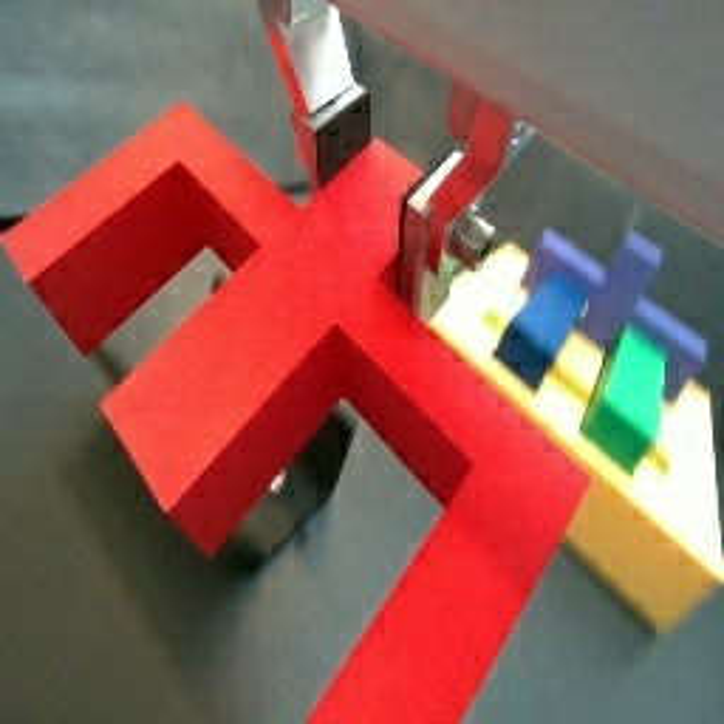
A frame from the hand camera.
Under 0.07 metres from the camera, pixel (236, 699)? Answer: no
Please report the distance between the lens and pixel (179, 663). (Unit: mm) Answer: 185 millimetres
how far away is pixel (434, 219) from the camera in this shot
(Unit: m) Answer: 0.111 metres
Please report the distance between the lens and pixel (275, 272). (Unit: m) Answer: 0.121 metres
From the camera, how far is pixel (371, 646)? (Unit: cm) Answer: 8.3 centimetres
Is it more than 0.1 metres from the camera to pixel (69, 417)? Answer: yes
